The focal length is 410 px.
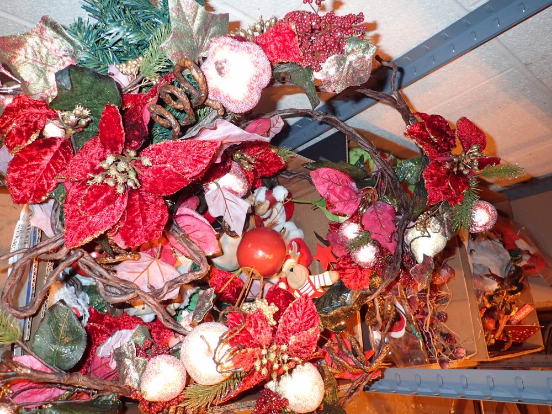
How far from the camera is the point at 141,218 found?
46 centimetres

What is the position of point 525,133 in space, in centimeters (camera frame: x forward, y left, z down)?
(121, -74, -22)

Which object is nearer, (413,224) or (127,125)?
(127,125)

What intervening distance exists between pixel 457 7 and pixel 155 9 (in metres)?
0.54

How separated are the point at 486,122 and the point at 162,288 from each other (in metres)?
1.02

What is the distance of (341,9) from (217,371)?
2.08 feet

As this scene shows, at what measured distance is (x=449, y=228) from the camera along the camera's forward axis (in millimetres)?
717

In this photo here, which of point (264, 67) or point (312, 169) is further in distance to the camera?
point (312, 169)

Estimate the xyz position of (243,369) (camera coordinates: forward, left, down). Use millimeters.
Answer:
(500, 40, 199)

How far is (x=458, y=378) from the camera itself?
2.50 feet

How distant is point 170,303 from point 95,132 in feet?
1.14

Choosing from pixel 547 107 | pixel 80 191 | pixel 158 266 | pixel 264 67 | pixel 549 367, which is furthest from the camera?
pixel 549 367

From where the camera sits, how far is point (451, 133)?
65 centimetres

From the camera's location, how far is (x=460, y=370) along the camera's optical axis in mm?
753

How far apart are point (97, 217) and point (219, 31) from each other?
0.28 metres

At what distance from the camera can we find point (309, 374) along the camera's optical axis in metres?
0.56

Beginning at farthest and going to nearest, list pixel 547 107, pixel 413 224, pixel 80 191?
pixel 547 107 > pixel 413 224 > pixel 80 191

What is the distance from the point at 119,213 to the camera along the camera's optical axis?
1.43 feet

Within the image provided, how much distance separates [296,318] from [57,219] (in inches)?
12.8

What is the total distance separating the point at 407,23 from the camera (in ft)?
2.56

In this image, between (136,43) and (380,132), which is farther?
(380,132)

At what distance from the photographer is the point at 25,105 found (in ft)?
1.54

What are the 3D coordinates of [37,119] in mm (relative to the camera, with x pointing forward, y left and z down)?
(470, 276, -101)
